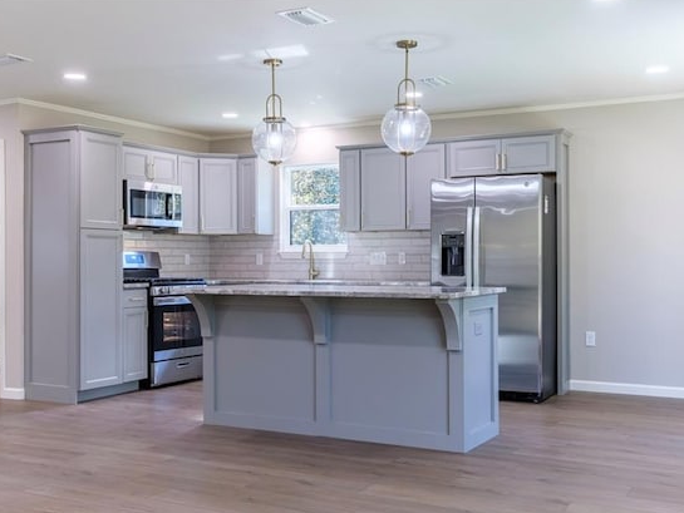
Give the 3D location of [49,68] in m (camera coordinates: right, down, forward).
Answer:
(-2.08, -1.34, 5.42)

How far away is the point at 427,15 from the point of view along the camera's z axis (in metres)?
4.29

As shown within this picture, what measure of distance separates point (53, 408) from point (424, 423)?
307cm

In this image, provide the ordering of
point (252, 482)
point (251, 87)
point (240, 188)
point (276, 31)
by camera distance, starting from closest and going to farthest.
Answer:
point (252, 482)
point (276, 31)
point (251, 87)
point (240, 188)

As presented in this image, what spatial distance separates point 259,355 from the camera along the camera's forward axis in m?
5.07

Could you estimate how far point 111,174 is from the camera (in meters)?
6.46

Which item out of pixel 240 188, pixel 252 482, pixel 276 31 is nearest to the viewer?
pixel 252 482

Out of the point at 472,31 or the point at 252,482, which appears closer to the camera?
the point at 252,482

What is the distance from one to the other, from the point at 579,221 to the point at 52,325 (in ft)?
14.9

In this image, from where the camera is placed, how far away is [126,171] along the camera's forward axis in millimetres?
6890

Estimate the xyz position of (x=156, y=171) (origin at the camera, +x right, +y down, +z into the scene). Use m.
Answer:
(-1.77, -0.81, 7.27)

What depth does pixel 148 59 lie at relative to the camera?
519 centimetres

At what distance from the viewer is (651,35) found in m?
4.68

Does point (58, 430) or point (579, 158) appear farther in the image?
point (579, 158)

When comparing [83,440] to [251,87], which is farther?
[251,87]

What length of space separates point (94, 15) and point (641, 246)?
4617 mm

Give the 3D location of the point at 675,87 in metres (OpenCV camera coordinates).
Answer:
(2.63, -1.33, 6.06)

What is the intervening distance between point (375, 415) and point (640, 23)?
9.15 feet

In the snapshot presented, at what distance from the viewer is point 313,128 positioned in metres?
7.85

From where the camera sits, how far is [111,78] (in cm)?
573

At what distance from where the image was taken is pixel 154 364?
6820 millimetres

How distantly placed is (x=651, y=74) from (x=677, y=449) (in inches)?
108

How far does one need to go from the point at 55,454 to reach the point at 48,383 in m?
1.93
